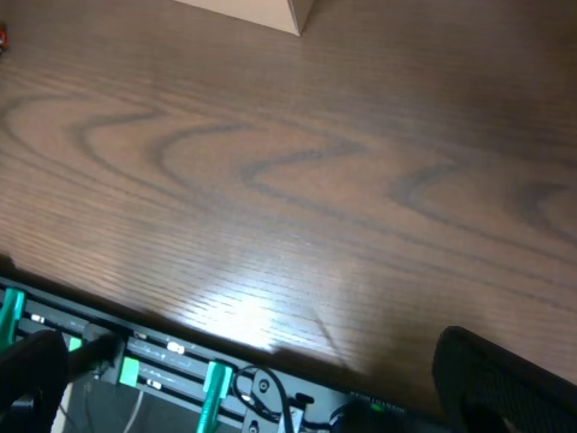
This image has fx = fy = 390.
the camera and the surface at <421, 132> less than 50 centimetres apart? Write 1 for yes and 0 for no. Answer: 1
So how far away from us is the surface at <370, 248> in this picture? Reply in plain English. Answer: Its depth is about 34.8 centimetres.
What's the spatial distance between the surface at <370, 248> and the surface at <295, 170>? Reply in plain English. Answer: My estimate is 9.6 centimetres.
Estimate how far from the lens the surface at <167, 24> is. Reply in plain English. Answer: About 38.4 centimetres.
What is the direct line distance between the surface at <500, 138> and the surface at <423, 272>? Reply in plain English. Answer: Roughly 12.5 centimetres.
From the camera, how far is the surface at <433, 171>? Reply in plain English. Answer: Estimated at 34.3 centimetres.
